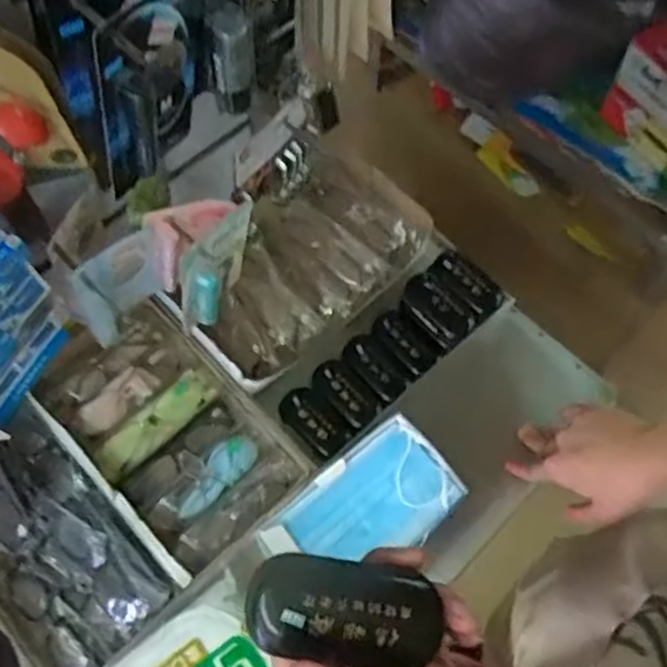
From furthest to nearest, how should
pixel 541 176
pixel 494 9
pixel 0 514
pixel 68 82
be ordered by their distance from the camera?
pixel 541 176
pixel 494 9
pixel 0 514
pixel 68 82

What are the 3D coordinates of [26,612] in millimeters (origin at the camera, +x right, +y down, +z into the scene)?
(-288, 261, 658)

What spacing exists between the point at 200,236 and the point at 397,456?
0.921 ft

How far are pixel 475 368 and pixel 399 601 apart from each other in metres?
0.559

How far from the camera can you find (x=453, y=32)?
1.667m

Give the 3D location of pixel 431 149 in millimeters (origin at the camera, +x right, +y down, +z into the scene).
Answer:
(284, -532, 2036)

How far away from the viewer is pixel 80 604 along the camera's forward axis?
645mm

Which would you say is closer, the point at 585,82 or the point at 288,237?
the point at 288,237

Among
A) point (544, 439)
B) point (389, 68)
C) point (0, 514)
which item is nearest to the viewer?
point (0, 514)

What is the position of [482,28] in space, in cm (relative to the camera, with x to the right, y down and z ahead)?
(34.3, -70.4, 162.3)

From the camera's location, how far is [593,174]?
166.3 cm

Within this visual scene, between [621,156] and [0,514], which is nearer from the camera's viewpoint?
[0,514]

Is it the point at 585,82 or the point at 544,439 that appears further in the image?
the point at 585,82

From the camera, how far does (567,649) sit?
1.867ft

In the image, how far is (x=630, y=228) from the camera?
1696mm

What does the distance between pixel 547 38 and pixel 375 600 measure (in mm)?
1562

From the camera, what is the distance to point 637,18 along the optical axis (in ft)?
4.967

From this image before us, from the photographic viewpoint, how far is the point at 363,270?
2.631ft

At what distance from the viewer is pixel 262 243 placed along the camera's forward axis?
2.603 ft

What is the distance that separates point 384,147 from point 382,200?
4.369 ft

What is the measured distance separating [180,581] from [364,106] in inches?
63.98

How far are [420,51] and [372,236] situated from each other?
3.467 ft

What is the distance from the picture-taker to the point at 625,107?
1.676 meters
